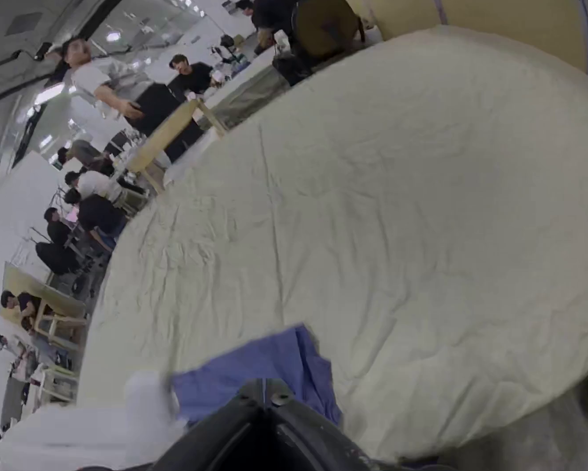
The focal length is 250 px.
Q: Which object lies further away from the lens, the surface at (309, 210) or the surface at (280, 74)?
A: surface at (280, 74)
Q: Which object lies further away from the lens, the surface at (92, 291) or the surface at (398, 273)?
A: surface at (92, 291)
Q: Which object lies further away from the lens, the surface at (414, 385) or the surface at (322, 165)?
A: surface at (322, 165)
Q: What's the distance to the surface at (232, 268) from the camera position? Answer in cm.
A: 51.5
